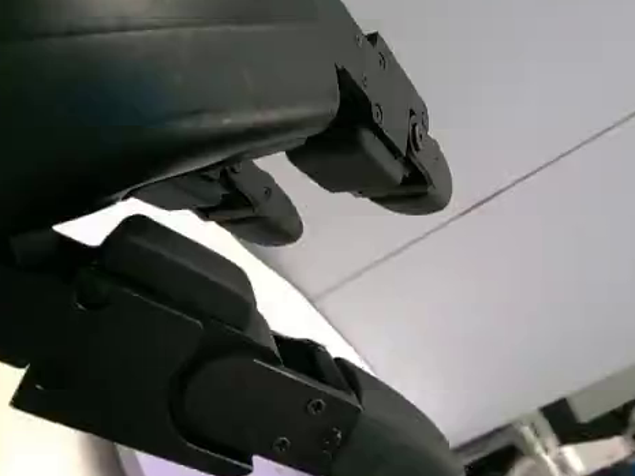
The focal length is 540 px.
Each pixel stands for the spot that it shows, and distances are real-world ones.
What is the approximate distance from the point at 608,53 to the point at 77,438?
541mm

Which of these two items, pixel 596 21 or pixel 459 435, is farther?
pixel 459 435

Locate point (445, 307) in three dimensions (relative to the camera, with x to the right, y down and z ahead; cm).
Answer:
(15.6, 8.5, 64.6)

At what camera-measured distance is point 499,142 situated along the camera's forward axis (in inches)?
21.76

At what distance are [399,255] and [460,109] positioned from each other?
177mm

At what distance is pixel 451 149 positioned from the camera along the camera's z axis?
559mm

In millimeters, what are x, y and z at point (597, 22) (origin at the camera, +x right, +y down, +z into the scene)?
(262, -203, 495)

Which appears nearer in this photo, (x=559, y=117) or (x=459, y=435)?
(x=559, y=117)

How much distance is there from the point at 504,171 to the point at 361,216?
0.161 m

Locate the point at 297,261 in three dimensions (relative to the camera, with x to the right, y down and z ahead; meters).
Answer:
(-0.023, 0.028, 0.627)

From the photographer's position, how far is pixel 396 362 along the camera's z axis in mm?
691

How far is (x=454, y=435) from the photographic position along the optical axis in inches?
29.19

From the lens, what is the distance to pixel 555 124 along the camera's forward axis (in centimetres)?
54.1

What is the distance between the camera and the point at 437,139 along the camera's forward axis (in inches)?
21.87

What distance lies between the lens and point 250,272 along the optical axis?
1.826 ft

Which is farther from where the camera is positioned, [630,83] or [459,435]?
[459,435]

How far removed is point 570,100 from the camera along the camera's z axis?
52.8cm

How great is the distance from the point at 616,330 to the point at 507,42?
1.250ft

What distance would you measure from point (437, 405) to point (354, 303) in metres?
0.203

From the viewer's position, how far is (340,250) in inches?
24.40
